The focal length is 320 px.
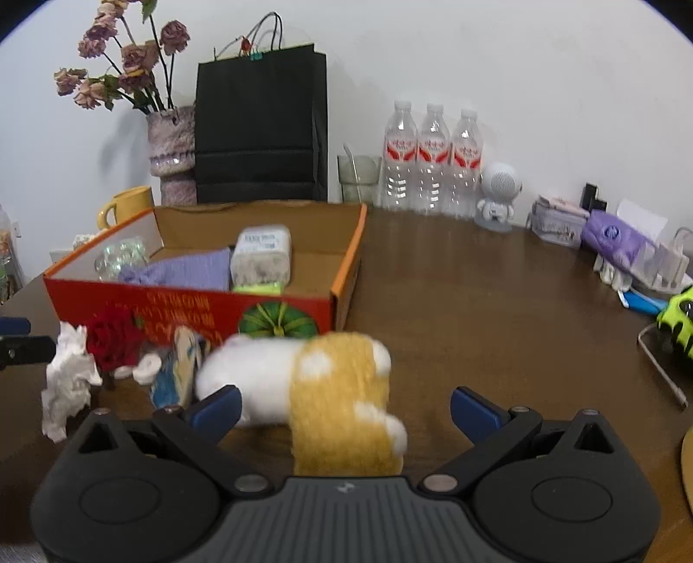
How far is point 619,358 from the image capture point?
0.256 metres

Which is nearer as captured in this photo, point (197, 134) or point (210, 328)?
point (210, 328)

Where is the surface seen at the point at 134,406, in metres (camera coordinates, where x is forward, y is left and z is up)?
(0.199, 0.163, -0.072)

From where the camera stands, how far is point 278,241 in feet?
1.135

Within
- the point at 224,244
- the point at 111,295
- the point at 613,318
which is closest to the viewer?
the point at 111,295

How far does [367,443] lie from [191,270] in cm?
29.9

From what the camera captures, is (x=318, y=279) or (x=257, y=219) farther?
(x=257, y=219)

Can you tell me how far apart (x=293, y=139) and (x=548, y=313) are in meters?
0.481

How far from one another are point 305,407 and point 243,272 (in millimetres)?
213

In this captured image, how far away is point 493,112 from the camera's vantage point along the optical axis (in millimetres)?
500

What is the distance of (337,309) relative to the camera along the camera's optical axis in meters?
0.211

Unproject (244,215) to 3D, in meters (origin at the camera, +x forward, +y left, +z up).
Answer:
(0.409, 0.141, 0.131)

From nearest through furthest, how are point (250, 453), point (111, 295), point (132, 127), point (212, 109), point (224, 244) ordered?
point (250, 453), point (111, 295), point (224, 244), point (212, 109), point (132, 127)

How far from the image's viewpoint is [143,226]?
398 millimetres

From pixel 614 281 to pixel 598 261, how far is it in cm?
5.6

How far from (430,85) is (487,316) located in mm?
480

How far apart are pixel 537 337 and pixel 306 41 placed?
2.187 feet

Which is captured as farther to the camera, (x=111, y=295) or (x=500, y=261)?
(x=500, y=261)

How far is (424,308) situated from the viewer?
0.325 meters

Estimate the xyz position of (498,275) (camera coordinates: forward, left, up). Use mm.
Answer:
(399, -202, 49)

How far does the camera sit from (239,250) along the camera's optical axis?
0.331 m

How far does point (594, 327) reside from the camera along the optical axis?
30.3cm

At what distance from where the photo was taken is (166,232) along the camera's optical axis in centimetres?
43.3
